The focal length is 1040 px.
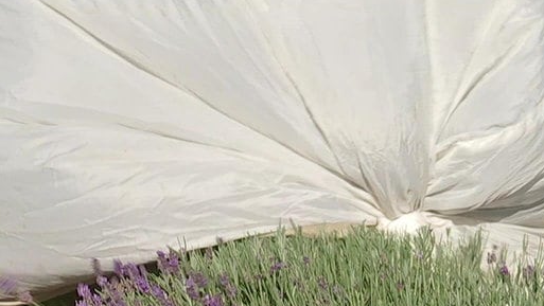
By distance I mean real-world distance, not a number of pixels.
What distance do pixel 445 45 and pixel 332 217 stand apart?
0.43 meters

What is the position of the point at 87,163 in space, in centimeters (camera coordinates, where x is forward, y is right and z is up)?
(196, -34, -2)

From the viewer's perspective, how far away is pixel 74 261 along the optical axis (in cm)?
200

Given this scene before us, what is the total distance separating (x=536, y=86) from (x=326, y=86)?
0.44 metres

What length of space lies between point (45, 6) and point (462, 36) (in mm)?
837

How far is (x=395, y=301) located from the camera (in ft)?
5.69

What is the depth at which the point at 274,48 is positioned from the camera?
2039mm

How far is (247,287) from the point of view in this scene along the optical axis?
1826 mm

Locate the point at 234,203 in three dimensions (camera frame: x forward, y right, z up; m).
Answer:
(1.96, -0.07, -0.10)

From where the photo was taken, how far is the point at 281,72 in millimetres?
2031

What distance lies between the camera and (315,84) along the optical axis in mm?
2017

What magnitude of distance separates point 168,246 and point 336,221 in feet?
1.07

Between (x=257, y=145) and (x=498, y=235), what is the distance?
55cm

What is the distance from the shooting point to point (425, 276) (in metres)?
1.77

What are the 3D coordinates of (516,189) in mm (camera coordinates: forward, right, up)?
(2075, 495, -73)

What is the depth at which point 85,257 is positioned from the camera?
6.52 ft

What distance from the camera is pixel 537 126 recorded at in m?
2.07

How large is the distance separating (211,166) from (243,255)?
0.20 meters
